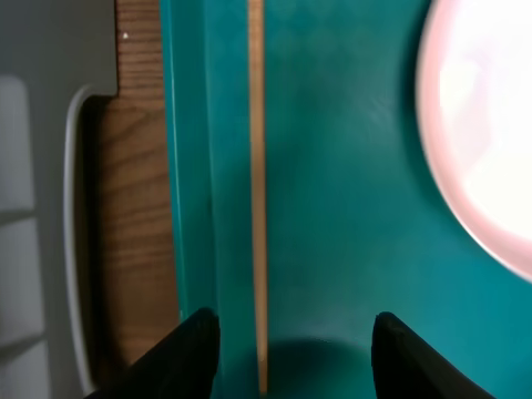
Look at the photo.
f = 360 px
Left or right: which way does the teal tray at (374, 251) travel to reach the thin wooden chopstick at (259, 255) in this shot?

Left

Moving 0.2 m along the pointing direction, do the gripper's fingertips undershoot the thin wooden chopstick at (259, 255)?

No

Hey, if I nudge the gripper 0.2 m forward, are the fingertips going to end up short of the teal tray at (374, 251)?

No

